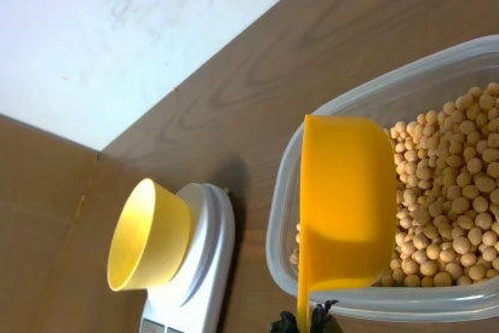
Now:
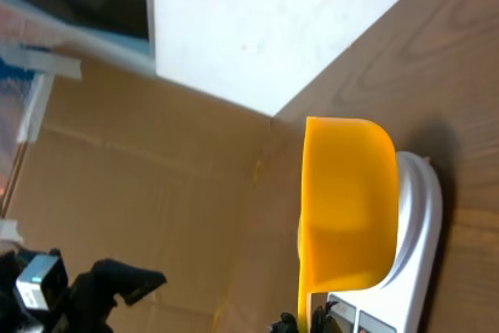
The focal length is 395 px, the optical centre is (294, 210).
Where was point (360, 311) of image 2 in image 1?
[168, 328]
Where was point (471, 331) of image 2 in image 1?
[252, 327]
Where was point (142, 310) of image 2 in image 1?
out of view
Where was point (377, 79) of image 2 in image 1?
[194, 121]
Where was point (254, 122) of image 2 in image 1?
[79, 156]
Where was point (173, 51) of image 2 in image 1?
out of view
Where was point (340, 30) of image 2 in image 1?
[164, 75]
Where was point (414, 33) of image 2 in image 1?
[223, 85]
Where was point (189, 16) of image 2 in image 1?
out of view
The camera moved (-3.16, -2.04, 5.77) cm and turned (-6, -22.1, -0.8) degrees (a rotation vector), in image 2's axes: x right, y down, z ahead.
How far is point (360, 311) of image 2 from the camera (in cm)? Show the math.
Same point in image 1: (168, 328)
Lens distortion: small
Corrected for the turn = (168, 328) rotated by (6, 22.1, 0.8) degrees = (324, 279)
Parallax in x = 324 - 360 = -36 px
Pixels from centre = 324 - 294 = 30 px
Depth = (focal length * move right - pixels from centre * move ahead) / parallax = (395 * (-3.16) - 30 * 5.77) / (-36) = (-1248.2 - 173.1) / (-36) = -1421.3 / (-36) = 39.5 cm
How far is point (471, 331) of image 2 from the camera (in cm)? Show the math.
Same point in image 1: (252, 327)
Lens distortion: small
Corrected for the turn = (252, 327) rotated by (6, 22.1, 0.8) degrees = (405, 286)
Parallax in x = 405 - 471 = -66 px
Pixels from centre = 405 - 294 = 111 px
Depth = (focal length * move right - pixels from centre * move ahead) / parallax = (395 * (-3.16) - 111 * 5.77) / (-66) = (-1248.2 - 640.47) / (-66) = -1888.67 / (-66) = 28.6 cm
